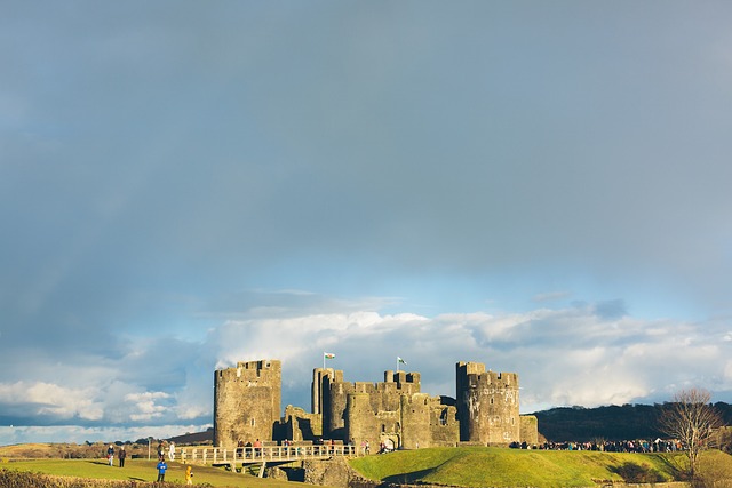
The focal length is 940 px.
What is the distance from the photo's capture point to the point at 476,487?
259ft

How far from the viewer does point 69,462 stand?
66625 millimetres

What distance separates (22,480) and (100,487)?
477 centimetres

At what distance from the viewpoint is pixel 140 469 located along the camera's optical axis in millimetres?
65438

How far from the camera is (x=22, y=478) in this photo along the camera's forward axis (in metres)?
55.7

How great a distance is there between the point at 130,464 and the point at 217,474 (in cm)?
644

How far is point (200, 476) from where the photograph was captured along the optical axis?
6706cm

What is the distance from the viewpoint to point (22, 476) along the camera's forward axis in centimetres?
5588

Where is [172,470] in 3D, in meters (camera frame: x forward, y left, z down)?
(66.94, 13.74, 16.06)

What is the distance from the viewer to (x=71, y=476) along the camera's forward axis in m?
57.2

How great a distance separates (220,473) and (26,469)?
15.2 meters

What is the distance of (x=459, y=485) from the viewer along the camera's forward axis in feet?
262

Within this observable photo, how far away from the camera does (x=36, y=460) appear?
2891 inches

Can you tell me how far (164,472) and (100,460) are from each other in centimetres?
1618

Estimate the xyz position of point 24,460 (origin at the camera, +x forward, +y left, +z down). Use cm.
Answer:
(7638, 2762, 1749)

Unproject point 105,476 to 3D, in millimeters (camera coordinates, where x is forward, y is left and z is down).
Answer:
(58531, 16131, 14393)
